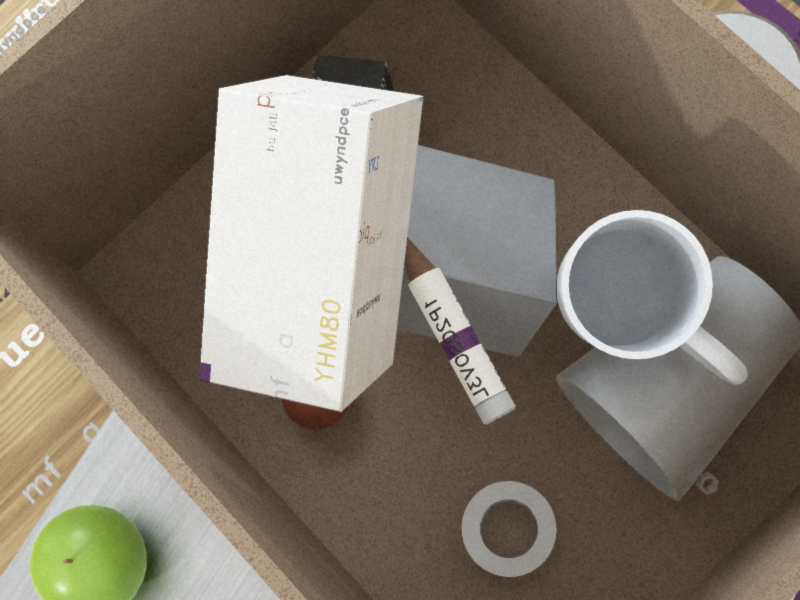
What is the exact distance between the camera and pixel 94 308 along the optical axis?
2.267ft

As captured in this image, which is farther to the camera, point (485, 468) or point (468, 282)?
point (485, 468)

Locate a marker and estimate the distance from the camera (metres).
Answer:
(457, 337), 0.591 metres

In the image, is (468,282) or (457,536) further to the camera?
(457,536)

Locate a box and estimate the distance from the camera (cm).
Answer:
(307, 237), 52.8 cm

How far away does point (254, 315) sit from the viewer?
1.785ft

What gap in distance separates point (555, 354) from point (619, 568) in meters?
0.13

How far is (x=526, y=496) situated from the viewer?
69.9 cm

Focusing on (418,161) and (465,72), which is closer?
(418,161)

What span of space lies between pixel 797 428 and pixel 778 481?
1.26 inches

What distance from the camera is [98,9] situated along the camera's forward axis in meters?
0.58

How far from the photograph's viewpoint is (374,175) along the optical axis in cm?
52.6

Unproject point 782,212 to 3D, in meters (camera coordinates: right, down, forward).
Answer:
(0.188, -0.043, 0.623)

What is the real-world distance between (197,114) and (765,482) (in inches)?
15.15

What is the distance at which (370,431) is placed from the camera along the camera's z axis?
73.4 cm

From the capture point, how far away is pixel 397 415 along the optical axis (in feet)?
2.41

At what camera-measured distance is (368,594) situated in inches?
28.00

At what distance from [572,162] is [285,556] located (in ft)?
1.06

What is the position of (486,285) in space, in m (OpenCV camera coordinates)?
(0.042, -0.007, 0.617)
